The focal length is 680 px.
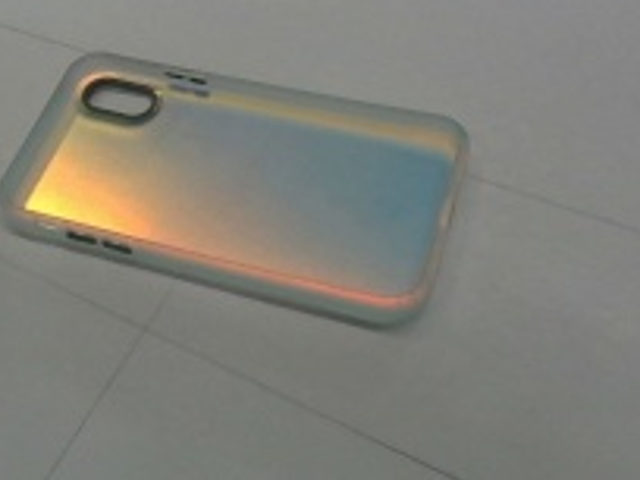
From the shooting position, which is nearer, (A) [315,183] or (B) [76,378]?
(B) [76,378]

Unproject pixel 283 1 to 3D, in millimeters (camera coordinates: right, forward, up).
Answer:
(-15, 279, 95)

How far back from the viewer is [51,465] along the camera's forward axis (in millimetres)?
184

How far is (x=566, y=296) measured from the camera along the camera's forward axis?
20.4 centimetres

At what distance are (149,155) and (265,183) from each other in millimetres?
45

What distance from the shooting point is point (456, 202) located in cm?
22.3

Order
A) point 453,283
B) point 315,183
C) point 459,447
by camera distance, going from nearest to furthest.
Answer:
point 459,447 → point 453,283 → point 315,183

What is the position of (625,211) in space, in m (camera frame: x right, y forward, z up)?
(0.093, 0.218, 0.008)

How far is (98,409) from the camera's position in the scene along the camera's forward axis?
192mm

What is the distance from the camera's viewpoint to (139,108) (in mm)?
253

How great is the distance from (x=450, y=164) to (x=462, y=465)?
0.323ft

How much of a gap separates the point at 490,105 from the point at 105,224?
13.8 centimetres

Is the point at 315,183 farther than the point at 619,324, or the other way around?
the point at 315,183

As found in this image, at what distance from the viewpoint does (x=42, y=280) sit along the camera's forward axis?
21.7cm

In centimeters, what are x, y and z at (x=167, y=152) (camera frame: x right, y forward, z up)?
(-5.4, 24.1, 3.1)

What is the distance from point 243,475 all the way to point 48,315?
8.2 centimetres

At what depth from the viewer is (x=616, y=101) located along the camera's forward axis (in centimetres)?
24.1

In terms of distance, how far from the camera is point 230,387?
194 mm

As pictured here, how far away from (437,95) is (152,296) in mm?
121

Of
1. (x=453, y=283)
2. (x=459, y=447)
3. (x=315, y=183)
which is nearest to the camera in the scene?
(x=459, y=447)

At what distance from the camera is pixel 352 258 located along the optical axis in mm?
214

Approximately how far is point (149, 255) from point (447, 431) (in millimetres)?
107
